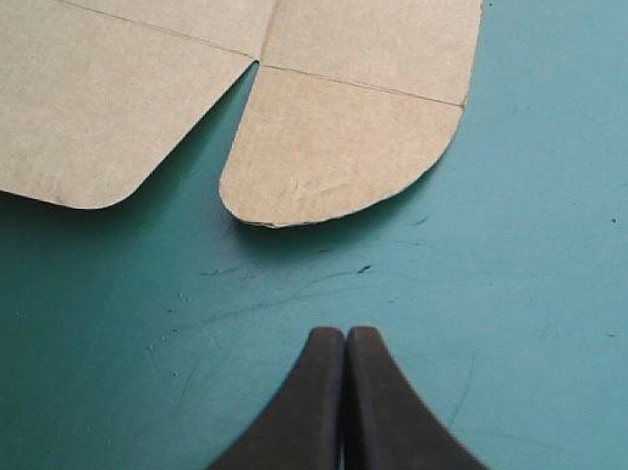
What's the camera-distance offset of the surface at (298,12) beyond the surface at (126,347)? -> 0.051 m
What's the camera-distance offset of the surface at (540,56) beyond the surface at (354,453)? -> 0.185 m
Quick one: depth of the surface at (73,166)? -> 0.249 m
Distance of the surface at (126,347) relative to the surface at (354,453)? -> 0.162 m
what depth is the surface at (533,349) at -> 0.237 m
Given 0.44 m, is the surface at (423,364) nearer the camera than that? Reply YES or NO. -> YES
